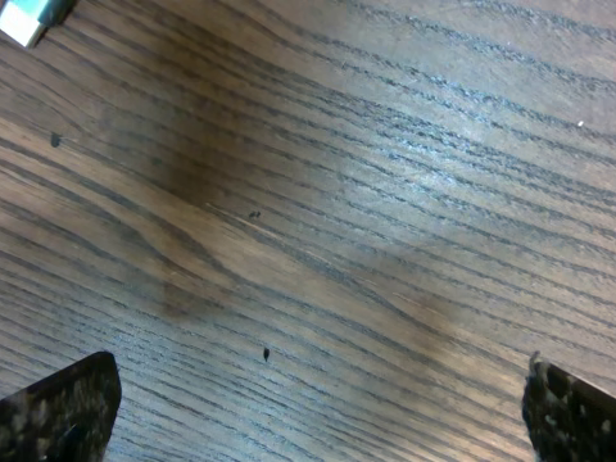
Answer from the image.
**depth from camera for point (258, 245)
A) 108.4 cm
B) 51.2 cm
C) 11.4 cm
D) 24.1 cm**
C) 11.4 cm

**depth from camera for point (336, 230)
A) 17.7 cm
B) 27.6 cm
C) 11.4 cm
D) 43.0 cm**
C) 11.4 cm

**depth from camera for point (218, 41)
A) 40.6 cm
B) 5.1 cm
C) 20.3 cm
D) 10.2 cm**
D) 10.2 cm

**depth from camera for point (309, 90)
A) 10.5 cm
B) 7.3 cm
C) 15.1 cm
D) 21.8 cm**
A) 10.5 cm

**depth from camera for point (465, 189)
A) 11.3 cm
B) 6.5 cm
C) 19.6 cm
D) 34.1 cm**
A) 11.3 cm

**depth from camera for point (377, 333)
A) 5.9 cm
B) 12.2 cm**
B) 12.2 cm

